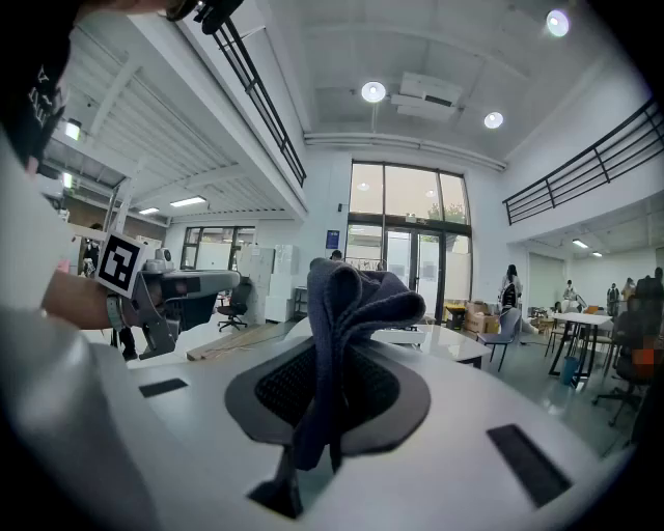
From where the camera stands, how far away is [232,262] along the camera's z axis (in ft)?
13.027

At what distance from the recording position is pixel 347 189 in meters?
3.641

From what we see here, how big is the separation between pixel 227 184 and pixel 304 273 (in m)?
2.427

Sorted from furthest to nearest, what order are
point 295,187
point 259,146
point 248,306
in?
point 248,306
point 295,187
point 259,146

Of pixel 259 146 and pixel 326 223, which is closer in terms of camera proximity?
pixel 259 146

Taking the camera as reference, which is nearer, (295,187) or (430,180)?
(295,187)

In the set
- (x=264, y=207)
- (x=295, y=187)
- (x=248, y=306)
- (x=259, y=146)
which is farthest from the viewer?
(x=264, y=207)

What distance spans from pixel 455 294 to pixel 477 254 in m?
1.148

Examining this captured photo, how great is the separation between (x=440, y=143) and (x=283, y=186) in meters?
3.959

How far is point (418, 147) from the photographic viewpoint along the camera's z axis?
3260 mm

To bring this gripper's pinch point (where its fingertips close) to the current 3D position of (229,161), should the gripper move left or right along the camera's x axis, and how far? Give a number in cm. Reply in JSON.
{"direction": "left", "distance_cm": 151.4}

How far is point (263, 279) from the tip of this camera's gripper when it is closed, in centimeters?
344.1

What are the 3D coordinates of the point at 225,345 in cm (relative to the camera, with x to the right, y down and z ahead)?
(-159.3, 126.7, 191.1)

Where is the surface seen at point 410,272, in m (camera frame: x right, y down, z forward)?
(1.832, 0.273, 3.514)

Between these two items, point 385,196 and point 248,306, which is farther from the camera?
point 385,196

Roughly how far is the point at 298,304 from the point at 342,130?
187.33 inches

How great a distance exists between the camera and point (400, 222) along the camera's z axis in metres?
3.588

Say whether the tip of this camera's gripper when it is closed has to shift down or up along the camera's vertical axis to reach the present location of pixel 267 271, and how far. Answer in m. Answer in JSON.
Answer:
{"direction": "down", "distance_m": 0.170}

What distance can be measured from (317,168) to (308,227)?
1654 mm

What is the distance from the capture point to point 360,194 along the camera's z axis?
3815mm

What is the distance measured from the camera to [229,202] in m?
3.319

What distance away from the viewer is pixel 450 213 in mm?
3502

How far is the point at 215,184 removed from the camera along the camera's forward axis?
2.464 meters

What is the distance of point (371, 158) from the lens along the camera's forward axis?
378.9 centimetres

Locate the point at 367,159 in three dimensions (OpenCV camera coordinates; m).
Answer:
(0.957, -2.795, 3.853)

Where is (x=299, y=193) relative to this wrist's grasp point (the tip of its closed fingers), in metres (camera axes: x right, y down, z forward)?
(-0.655, -1.380, 2.826)

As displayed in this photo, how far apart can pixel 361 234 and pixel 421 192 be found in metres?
2.031
